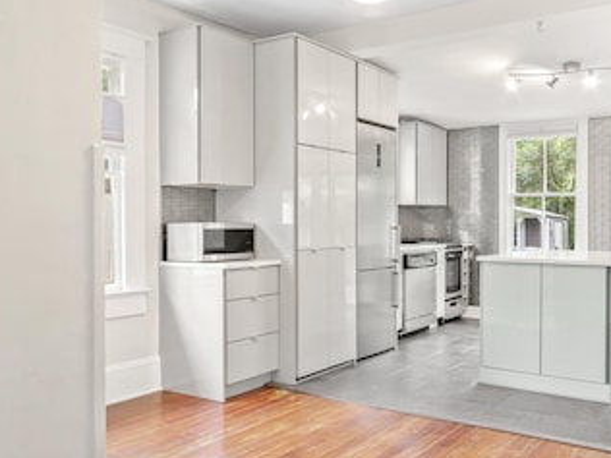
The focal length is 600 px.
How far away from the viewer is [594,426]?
3252 millimetres

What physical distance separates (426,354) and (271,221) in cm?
195

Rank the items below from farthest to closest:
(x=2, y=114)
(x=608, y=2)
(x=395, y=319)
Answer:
(x=395, y=319), (x=608, y=2), (x=2, y=114)

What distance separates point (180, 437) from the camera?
355 centimetres

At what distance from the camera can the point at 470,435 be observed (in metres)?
3.27

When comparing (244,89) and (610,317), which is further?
(244,89)

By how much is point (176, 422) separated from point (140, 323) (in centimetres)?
91

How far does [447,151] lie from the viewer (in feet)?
26.5

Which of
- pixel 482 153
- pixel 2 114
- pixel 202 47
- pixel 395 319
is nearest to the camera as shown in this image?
pixel 2 114

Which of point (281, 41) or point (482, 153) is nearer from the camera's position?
point (281, 41)

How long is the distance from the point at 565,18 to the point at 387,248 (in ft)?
8.14

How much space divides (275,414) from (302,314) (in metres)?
0.88

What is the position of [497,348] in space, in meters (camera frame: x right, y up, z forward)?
(1.39, -0.87, 4.16)

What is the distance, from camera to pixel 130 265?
4.47 metres

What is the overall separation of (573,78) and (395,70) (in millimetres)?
1642

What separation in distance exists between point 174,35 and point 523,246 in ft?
16.5

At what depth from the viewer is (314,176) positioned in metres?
4.63

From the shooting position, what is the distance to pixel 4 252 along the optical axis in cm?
226

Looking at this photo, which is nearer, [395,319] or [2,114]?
[2,114]

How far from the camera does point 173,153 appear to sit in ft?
14.8

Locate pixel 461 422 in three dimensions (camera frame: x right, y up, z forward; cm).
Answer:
(93, -115, 348)

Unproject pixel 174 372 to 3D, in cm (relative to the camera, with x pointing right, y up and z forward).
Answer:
(-89, -102, 453)

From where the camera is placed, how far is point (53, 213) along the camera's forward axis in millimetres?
2375
